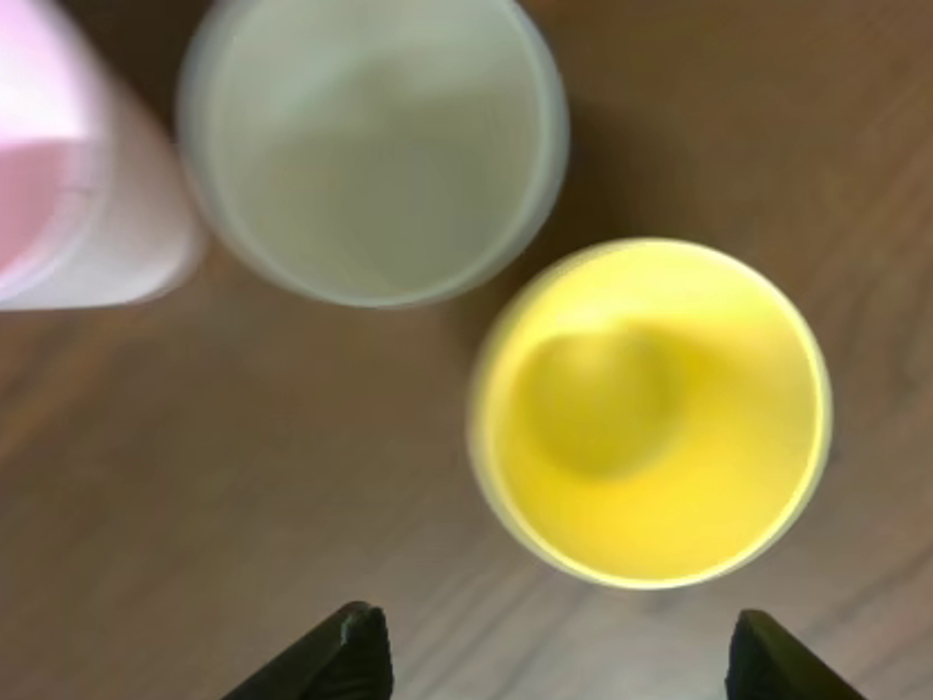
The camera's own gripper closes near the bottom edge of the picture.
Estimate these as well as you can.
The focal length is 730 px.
Looking at this photo, what's the depth of the yellow plastic cup at <649, 436>?
0.240 m
In 3D, how far are the fingertips from the pink cup at <14, 209>?
0.224 m
how much to nudge the hand left or right for the yellow plastic cup at <649, 436>
right by 0.032 m
